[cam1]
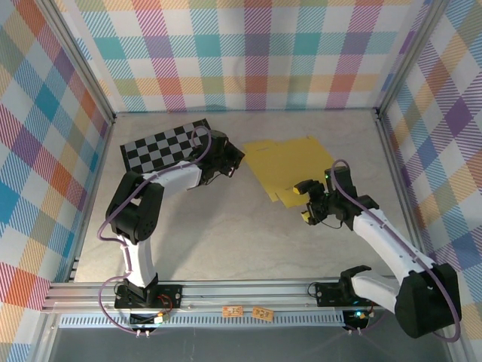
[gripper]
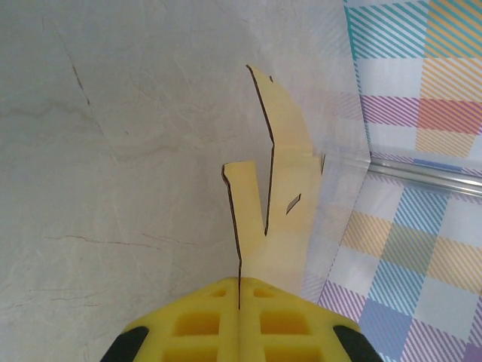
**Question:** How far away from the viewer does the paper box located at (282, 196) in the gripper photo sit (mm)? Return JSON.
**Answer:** {"estimate_mm": 325}

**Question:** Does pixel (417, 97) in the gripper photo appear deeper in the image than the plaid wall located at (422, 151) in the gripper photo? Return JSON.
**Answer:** {"estimate": false}

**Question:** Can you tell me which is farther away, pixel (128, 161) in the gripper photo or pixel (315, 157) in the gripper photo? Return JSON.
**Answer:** {"estimate": "pixel (315, 157) in the gripper photo"}

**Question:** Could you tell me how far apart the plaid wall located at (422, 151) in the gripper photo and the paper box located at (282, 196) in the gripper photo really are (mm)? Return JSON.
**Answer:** {"estimate_mm": 434}

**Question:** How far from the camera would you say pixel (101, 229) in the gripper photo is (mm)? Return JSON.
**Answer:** {"estimate_mm": 156}

